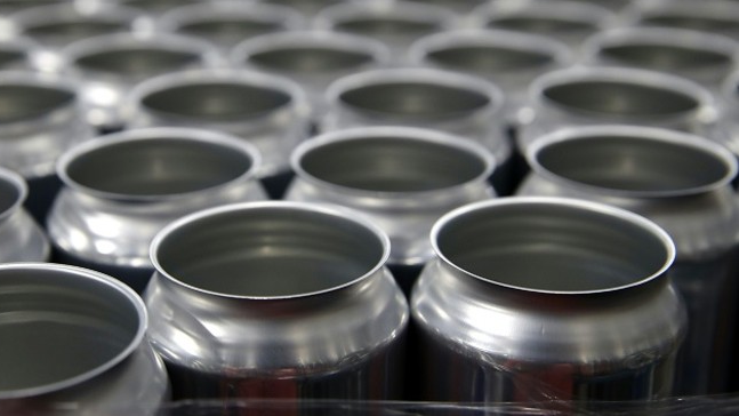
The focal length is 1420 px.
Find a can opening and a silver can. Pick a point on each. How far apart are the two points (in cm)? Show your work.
Can opening: at (6, 332), depth ≈ 32.5 cm
Silver can: at (547, 305), depth ≈ 30.8 cm
Gap across the image ≈ 12.1 cm
Depth gap = 32.5 - 30.8 = 1.7 cm
Total distance = √(gap across the image² + depth gap²) = √(12.1² + 1.7²) = 12.2 cm
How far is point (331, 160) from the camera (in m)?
0.405
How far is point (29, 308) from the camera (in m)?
0.321
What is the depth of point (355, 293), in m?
0.312
